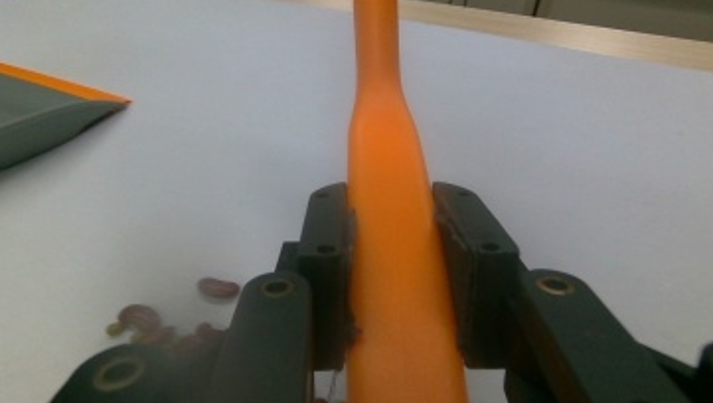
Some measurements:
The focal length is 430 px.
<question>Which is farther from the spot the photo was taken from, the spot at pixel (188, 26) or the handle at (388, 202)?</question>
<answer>spot at pixel (188, 26)</answer>
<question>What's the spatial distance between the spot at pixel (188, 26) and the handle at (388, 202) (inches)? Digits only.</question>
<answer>12.7</answer>
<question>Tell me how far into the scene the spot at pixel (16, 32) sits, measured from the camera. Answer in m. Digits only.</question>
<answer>0.342</answer>
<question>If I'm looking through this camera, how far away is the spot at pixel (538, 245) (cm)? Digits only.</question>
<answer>18.3</answer>
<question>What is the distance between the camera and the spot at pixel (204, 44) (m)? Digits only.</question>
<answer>0.321</answer>
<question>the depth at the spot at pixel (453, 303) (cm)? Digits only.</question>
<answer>8.5</answer>
